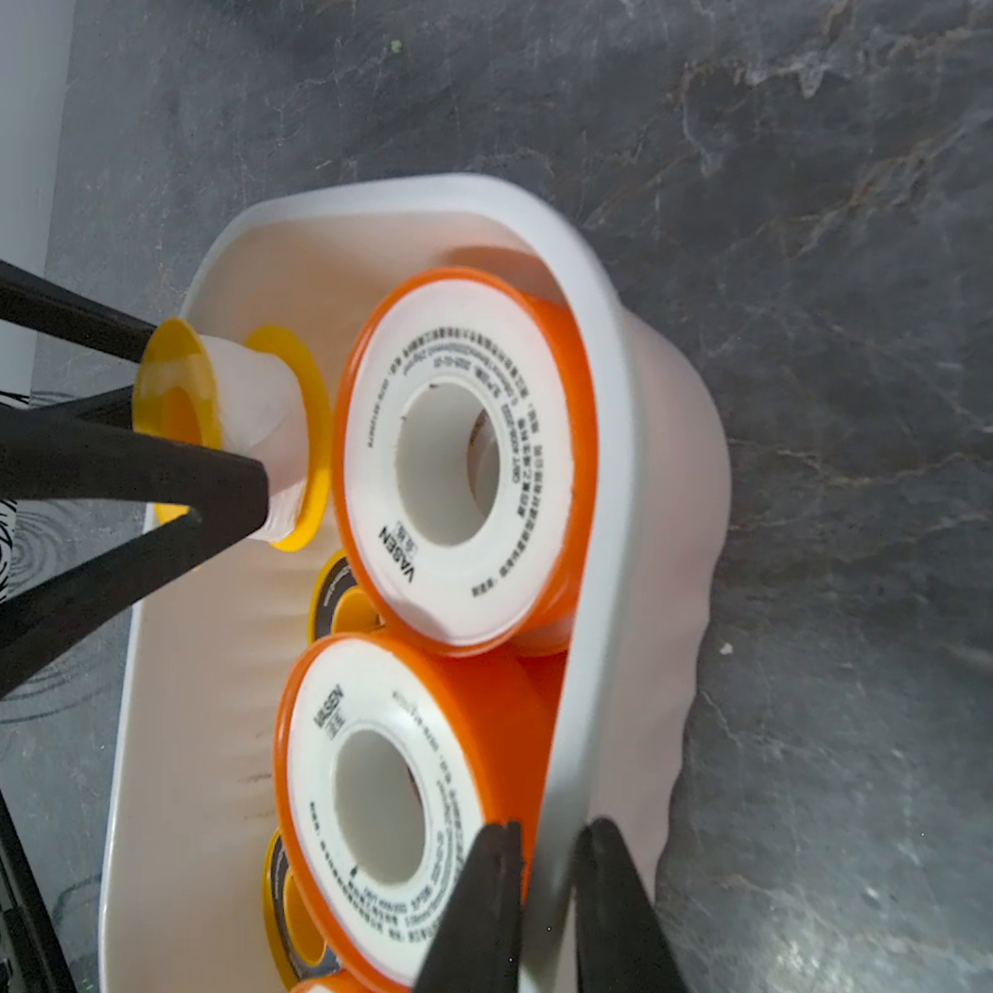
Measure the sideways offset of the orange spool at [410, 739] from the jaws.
left by 1.1 inches
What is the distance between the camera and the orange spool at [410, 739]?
5.1 inches
